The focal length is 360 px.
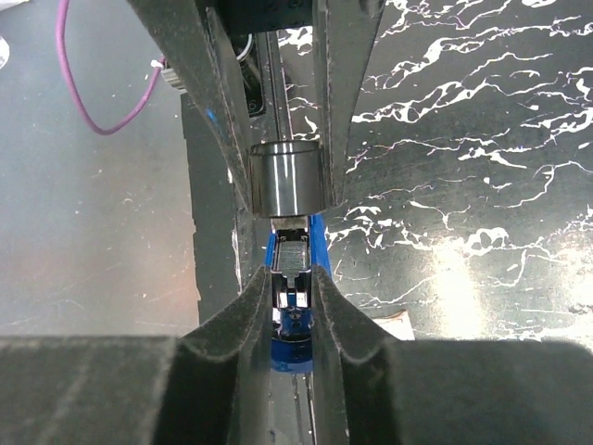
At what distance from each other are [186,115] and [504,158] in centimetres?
37.8

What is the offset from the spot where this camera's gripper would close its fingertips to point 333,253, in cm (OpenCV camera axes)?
(4.1, 1.0, 24.8)

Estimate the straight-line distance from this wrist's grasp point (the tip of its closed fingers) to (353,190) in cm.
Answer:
26.9

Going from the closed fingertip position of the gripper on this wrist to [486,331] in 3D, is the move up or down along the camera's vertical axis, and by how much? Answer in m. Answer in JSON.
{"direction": "down", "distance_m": 0.082}

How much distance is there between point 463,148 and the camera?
38.2cm

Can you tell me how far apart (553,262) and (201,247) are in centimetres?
37.3

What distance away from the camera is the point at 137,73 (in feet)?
1.645

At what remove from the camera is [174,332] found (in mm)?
428

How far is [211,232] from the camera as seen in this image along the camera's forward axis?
436mm

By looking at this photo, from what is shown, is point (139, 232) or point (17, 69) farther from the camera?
point (17, 69)

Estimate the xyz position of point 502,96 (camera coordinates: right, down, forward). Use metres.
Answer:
(0.218, -0.137, 0.381)

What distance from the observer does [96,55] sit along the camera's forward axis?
1.725 feet

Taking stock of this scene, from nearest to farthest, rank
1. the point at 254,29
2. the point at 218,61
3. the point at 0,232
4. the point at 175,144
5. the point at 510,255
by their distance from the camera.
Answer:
the point at 218,61 → the point at 254,29 → the point at 510,255 → the point at 175,144 → the point at 0,232

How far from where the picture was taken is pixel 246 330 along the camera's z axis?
0.081 meters

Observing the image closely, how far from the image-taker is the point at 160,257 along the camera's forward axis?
0.448m

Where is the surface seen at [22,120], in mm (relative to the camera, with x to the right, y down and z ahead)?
(-414, -159, 542)

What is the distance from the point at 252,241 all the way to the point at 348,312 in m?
0.336

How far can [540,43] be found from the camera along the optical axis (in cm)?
38.1

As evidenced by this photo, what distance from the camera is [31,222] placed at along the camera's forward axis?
507 millimetres

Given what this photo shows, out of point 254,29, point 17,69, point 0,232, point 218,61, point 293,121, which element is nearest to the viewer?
point 218,61

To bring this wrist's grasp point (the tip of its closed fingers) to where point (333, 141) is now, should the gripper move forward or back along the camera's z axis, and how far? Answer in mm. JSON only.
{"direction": "back", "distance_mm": 23}

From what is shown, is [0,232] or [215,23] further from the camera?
[0,232]

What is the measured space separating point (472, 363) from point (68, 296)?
54.9cm

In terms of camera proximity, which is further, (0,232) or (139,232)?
(0,232)

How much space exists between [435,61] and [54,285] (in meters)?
0.554

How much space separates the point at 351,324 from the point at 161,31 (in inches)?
3.69

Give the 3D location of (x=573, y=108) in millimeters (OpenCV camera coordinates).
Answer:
(279, -119, 363)
